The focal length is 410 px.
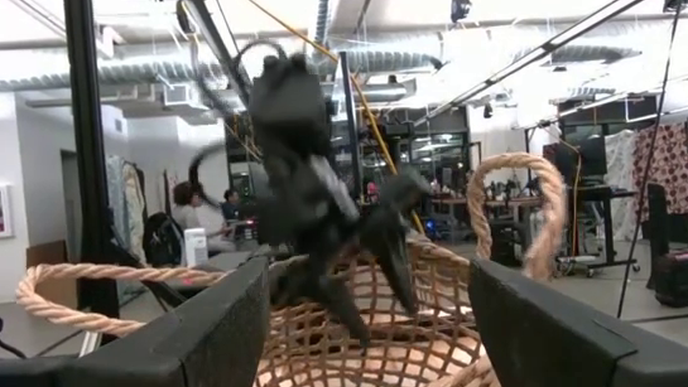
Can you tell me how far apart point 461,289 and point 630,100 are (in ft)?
20.573

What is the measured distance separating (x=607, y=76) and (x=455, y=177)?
231.8cm

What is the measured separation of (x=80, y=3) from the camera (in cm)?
68.8

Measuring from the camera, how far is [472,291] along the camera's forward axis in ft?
0.345

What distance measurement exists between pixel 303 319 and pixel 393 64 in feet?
15.885

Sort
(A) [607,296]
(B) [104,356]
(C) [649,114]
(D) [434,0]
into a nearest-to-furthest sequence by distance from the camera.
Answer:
(B) [104,356] < (A) [607,296] < (D) [434,0] < (C) [649,114]

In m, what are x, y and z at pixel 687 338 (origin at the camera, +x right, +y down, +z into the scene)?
(2.174, 0.921, 2.581)

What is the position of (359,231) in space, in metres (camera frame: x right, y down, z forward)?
(0.012, 0.031, 0.331)

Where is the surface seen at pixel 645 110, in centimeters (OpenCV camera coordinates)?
(388.5, -107.0, 531.9)

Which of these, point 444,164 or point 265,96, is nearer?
point 265,96

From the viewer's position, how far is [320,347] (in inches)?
14.29

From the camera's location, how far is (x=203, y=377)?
6.4 cm

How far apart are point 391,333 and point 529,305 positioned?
303 mm

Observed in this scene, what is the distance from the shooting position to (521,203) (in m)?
4.997

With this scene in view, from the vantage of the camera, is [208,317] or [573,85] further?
[573,85]

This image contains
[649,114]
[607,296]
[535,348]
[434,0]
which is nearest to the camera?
[535,348]

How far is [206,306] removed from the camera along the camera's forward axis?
0.075 metres

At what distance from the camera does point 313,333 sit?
36.4 cm

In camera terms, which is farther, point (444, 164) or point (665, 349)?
point (444, 164)

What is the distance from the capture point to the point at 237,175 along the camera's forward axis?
5.173 m

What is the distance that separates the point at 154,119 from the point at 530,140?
16.404ft

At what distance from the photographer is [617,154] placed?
14.939 feet

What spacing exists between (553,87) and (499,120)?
0.778 metres
